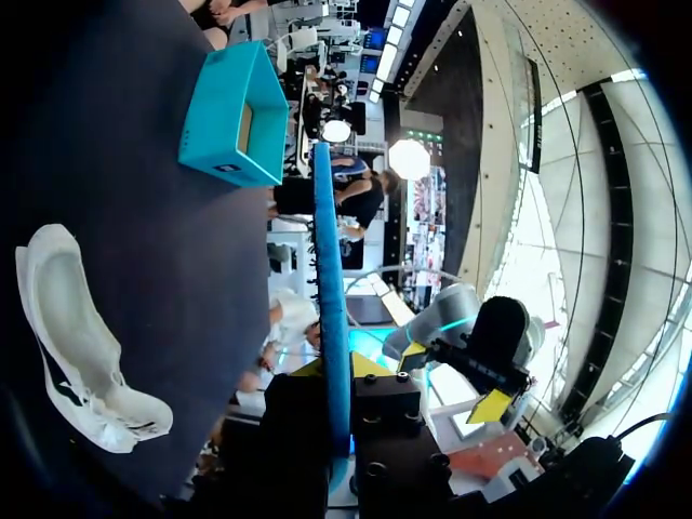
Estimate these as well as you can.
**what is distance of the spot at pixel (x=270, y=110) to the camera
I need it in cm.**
64.2

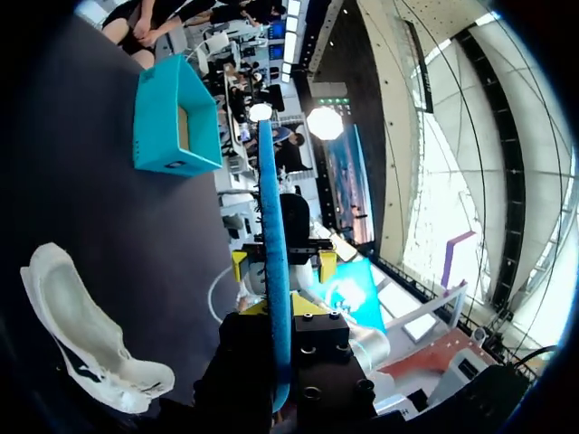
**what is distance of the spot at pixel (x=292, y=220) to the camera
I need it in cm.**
29.4

